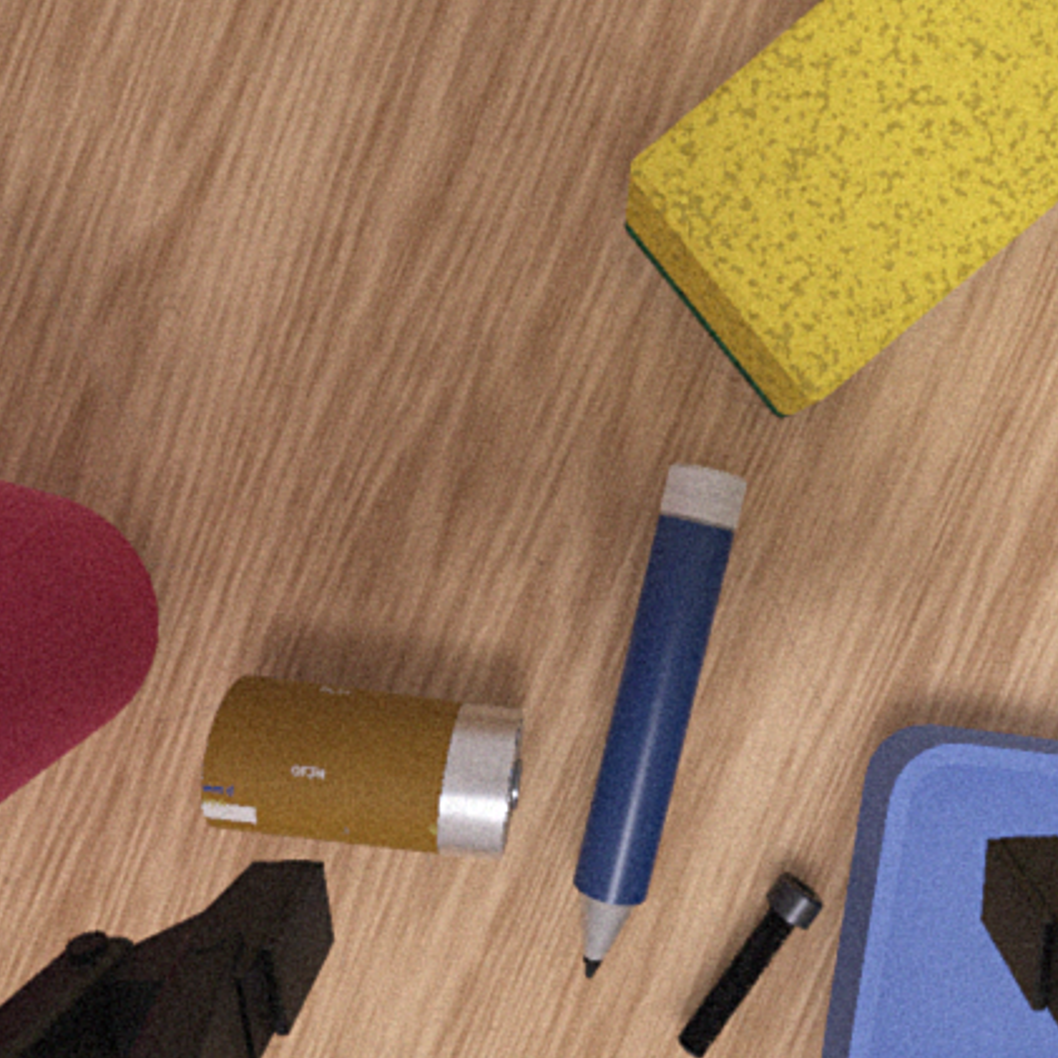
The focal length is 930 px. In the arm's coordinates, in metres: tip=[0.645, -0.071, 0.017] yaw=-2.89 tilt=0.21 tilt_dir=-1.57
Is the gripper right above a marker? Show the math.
Marker: at (654, 699)
Spot straight below the gripper: (637, 771)
Gap right in the image: about 0.004 m
Gap up in the image: about 0.015 m
Image right, in the arm's axes = (cos(yaw), sin(yaw)) = (cos(-2.89), sin(-2.89)) = (-0.969, -0.249)
Image up, in the arm's axes = (-sin(yaw), cos(yaw)) = (0.249, -0.969)
Move = gap right * image right + gap up * image up = 0.004 * (-0.969, -0.249) + 0.015 * (0.249, -0.969) = (0.000, -0.016) m
Target = tip + move = (0.645, -0.071) + (0.000, -0.016) = (0.645, -0.087) m
Length of the move = sqrt(0.000^2 + (-0.016)^2) = 0.016 m
Lined up (within 0.02 m)? 0.016 < 0.02, so yes
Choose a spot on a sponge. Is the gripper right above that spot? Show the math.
Sponge: at (875, 169)
Spot straight below the gripper: (637, 771)
Gap right in the image: about 0.049 m
Gap up in the image: about 0.121 m
Image right, in the arm's axes = (cos(yaw), sin(yaw)) = (cos(-2.89), sin(-2.89)) = (-0.969, -0.249)
Image up, in the arm's axes = (-sin(yaw), cos(yaw)) = (0.249, -0.969)
Move = gap right * image right + gap up * image up = 0.049 * (-0.969, -0.249) + 0.121 * (0.249, -0.969) = (-0.017, -0.129) m
Target = tip + move = (0.645, -0.071) + (-0.017, -0.129) = (0.628, -0.200) m
Length of the move = sqrt((-0.017)^2 + (-0.129)^2) = 0.130 m
Lined up (within 0.02 m)? 0.130 >= 0.02, so no
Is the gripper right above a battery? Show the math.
Battery: at (363, 767)
Spot straight below the gripper: (637, 771)
Gap right in the image: about -0.056 m
Gap up in the image: about 0.007 m
Image right, in the arm's axes = (cos(yaw), sin(yaw)) = (cos(-2.89), sin(-2.89)) = (-0.969, -0.249)
Image up, in the arm's axes = (-sin(yaw), cos(yaw)) = (0.249, -0.969)
Move = gap right * image right + gap up * image up = -0.056 * (-0.969, -0.249) + 0.007 * (0.249, -0.969) = (0.056, 0.007) m
Target = tip + move = (0.645, -0.071) + (0.056, 0.007) = (0.701, -0.064) m
Length of the move = sqrt(0.056^2 + 0.007^2) = 0.056 m
Lined up (within 0.02 m)? 0.056 >= 0.02, so no
